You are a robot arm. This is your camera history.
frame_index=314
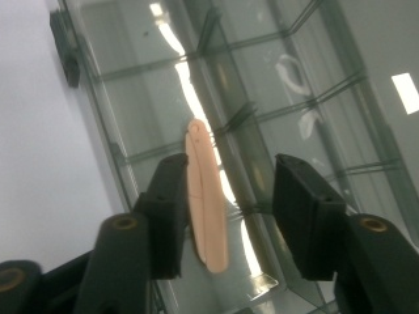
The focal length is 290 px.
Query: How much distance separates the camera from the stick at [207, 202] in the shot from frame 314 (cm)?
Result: 14.8
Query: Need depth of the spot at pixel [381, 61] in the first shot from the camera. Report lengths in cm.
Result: 19.1
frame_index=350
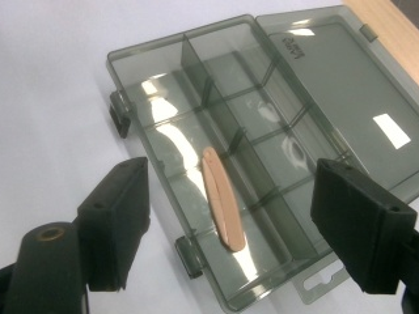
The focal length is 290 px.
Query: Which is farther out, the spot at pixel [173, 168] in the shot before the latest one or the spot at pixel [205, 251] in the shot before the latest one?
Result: spot at pixel [205, 251] in the shot before the latest one
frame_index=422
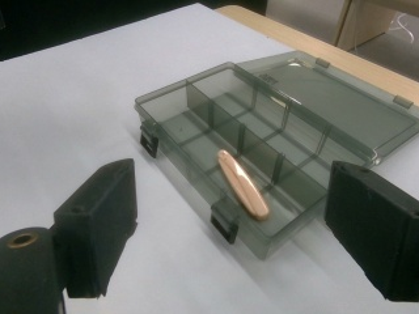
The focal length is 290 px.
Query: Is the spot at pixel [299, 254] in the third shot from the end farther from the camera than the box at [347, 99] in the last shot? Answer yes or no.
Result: No.
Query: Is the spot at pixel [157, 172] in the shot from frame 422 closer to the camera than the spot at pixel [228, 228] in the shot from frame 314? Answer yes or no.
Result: No.
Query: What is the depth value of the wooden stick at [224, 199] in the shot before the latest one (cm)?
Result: 21.0
